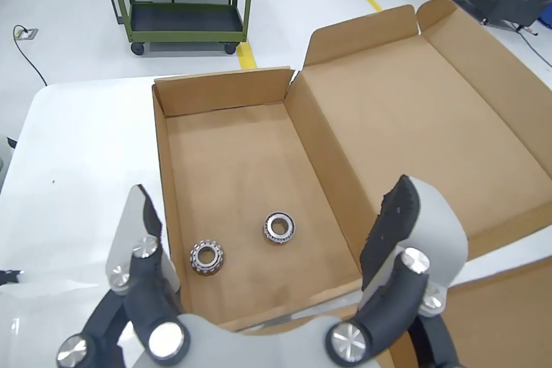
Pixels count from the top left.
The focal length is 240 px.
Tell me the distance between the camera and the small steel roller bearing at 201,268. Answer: 26.1 centimeters.
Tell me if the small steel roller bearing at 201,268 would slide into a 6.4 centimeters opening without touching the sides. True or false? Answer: True.
